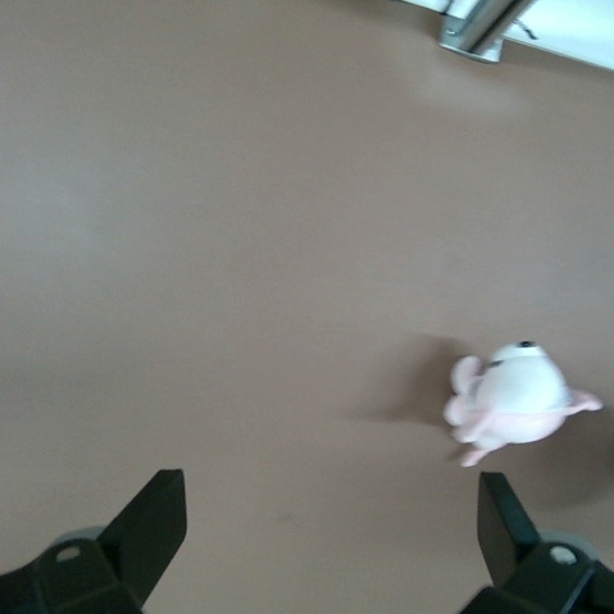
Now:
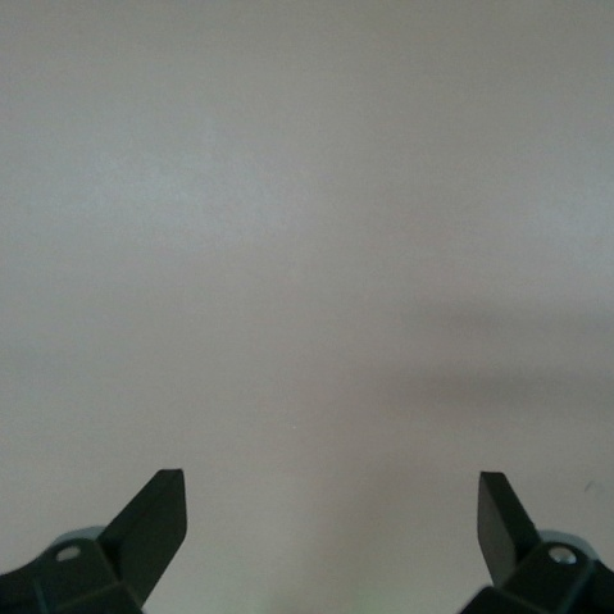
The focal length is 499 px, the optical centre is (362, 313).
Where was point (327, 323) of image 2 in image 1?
out of view
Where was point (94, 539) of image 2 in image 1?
on the gripper
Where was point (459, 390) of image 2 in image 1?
[143, 405]
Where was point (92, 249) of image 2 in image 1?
out of view
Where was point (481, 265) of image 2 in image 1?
[173, 274]
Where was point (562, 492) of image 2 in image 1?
[255, 524]
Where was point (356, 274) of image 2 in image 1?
[30, 270]
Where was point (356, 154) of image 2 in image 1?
[39, 142]
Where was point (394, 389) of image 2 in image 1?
[66, 399]
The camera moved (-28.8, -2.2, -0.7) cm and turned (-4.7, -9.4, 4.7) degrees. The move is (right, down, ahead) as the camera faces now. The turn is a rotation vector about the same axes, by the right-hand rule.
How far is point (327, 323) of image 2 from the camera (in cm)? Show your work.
Same point in image 1: out of view, so can't triangulate
Depth by eye: about 64.4 cm
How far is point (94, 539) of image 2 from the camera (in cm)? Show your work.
Same point in image 1: it moves with the camera, so can't triangulate
Depth by eye: about 12.2 cm
